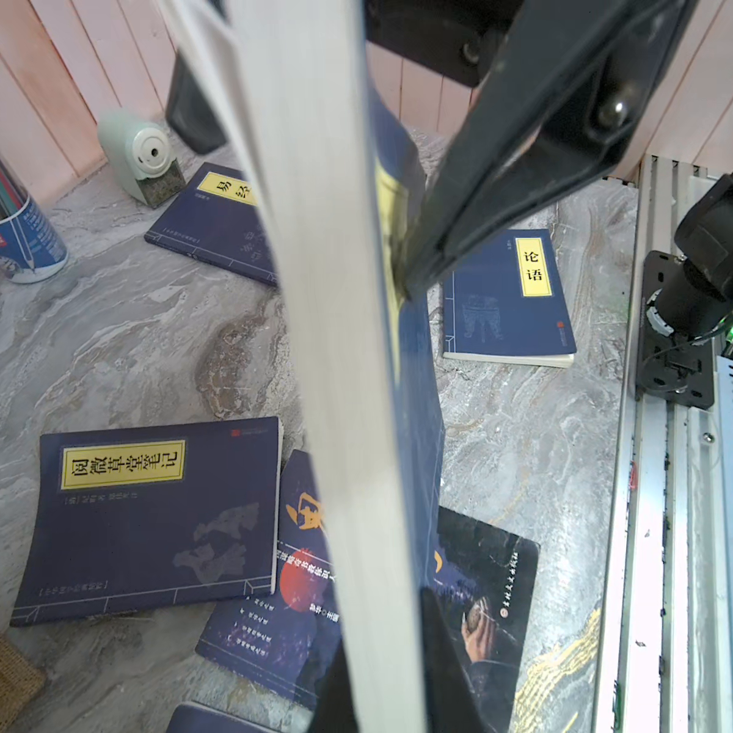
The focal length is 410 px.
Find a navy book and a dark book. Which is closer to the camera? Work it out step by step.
Navy book: pixel (157, 502), depth: about 31.3 cm
Dark book: pixel (210, 227), depth: about 47.9 cm
Compare the depths: 31.3 < 47.9
Answer: navy book
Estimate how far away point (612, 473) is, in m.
0.360
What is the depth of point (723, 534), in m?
0.336
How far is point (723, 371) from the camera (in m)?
0.418
